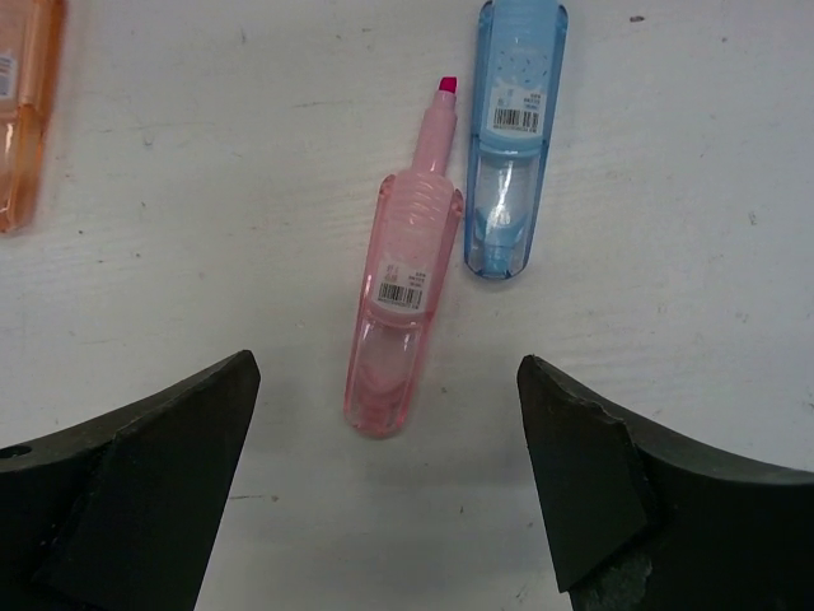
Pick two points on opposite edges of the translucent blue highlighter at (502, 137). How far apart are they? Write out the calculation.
Real span ~ 2.4 cm
Edges: (471, 135), (549, 141)
Apparent span = sqrt((549 - 471)**2 + (141 - 135)**2) = 78 px
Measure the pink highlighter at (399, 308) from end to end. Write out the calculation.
Real span ~ 11.7 cm
Edges: (374, 436), (445, 78)
Apparent span = sqrt((445 - 374)**2 + (436 - 78)**2) = 365 px
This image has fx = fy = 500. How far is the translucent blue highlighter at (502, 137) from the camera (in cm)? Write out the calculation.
Depth = focal length * real span / apparent span = 500 * 2.4 / 78 = 15.4 cm
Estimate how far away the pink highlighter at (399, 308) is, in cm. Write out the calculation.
Depth = focal length * real span / apparent span = 500 * 11.7 / 365 = 16.0 cm
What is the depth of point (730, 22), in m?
0.155
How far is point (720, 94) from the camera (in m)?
0.158
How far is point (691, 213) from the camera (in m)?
0.162
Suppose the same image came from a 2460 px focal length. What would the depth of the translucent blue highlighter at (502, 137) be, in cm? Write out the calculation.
Depth = focal length * real span / apparent span = 2460 * 2.4 / 78 = 75.7 cm
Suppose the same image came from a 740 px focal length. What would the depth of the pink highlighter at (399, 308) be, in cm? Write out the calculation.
Depth = focal length * real span / apparent span = 740 * 11.7 / 365 = 23.7 cm
